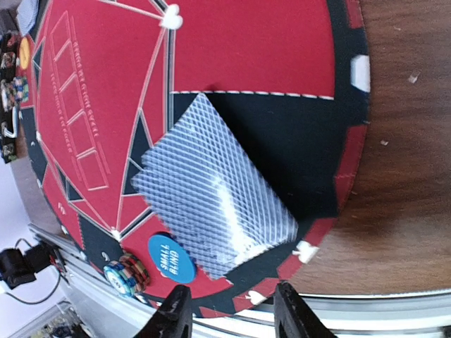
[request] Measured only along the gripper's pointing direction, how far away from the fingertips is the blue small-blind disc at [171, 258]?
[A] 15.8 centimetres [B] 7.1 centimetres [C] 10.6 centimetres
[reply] [B]
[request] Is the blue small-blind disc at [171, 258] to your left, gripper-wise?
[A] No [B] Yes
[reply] [B]
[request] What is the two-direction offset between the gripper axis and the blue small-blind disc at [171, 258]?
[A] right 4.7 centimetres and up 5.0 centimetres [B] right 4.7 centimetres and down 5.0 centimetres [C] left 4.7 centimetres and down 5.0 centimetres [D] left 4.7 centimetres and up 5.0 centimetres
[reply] [C]
